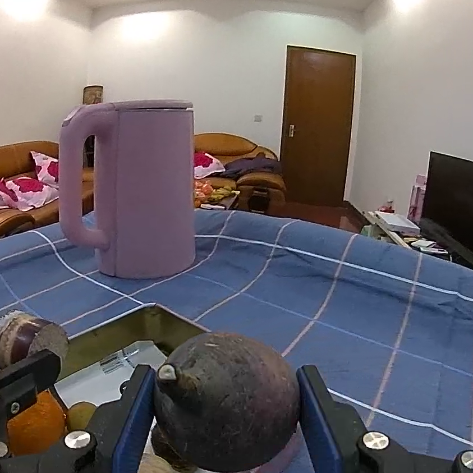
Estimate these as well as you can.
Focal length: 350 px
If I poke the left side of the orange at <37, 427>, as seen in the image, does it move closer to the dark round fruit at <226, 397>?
Yes
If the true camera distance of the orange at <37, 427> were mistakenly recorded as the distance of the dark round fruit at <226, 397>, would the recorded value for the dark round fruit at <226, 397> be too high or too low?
Too high
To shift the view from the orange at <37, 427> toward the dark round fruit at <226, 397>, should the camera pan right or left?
Right
